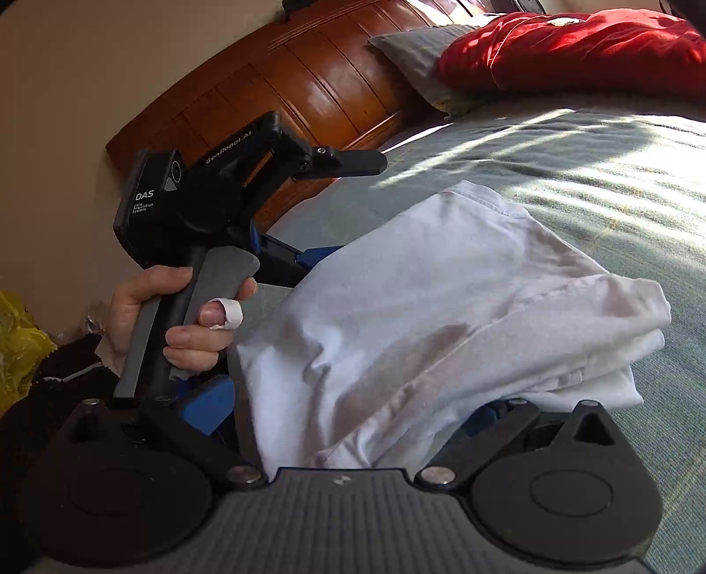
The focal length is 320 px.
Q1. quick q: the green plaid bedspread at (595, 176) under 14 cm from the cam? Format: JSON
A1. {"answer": false}

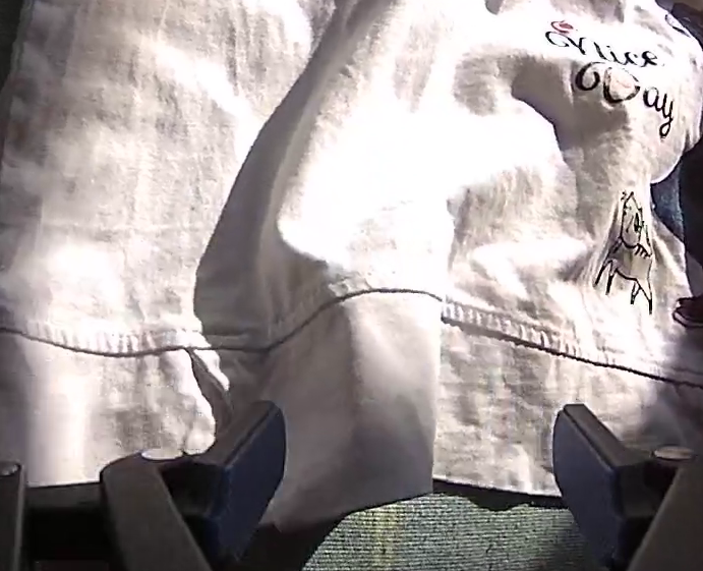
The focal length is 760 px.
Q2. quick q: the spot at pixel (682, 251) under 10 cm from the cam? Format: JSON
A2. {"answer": false}

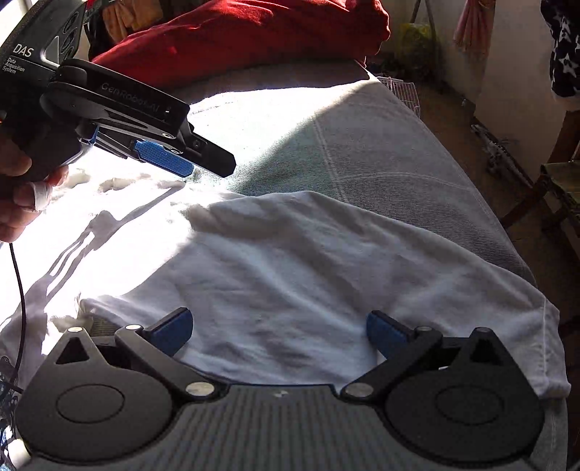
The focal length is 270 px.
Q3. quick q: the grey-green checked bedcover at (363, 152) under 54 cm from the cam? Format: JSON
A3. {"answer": true}

